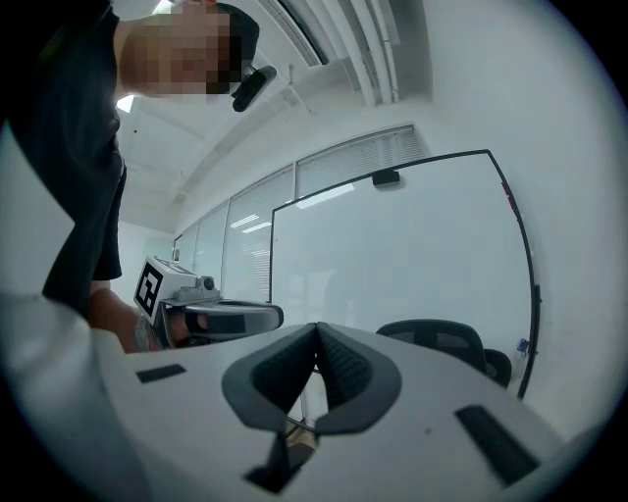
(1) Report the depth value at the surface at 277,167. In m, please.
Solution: 1.44 meters.
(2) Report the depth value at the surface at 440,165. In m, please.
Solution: 0.46 meters.
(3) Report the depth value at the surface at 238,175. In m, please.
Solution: 1.82 meters.
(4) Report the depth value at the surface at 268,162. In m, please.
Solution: 1.54 meters.
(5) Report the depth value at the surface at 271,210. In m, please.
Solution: 1.39 meters.
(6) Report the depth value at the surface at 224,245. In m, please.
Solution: 1.72 meters.
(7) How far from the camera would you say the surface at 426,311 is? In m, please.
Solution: 0.43 meters.
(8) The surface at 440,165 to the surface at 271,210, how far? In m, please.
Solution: 1.33 meters.
